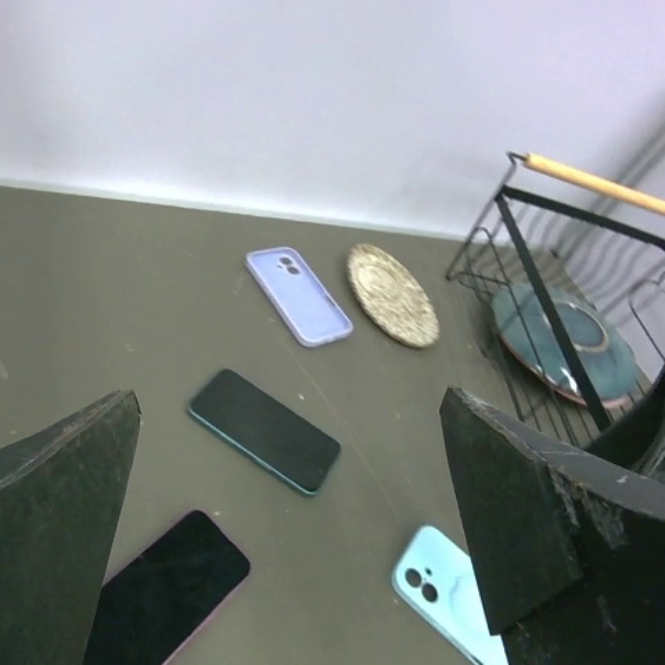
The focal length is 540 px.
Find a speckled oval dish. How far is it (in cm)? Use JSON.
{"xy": [389, 294], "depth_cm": 72.8}
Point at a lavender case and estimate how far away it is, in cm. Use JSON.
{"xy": [291, 284], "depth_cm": 67.9}
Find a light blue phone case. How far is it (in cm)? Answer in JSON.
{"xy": [432, 578], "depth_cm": 47.3}
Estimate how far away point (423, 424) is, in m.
0.60
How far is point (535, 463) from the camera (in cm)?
9.2
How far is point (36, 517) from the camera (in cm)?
9.2
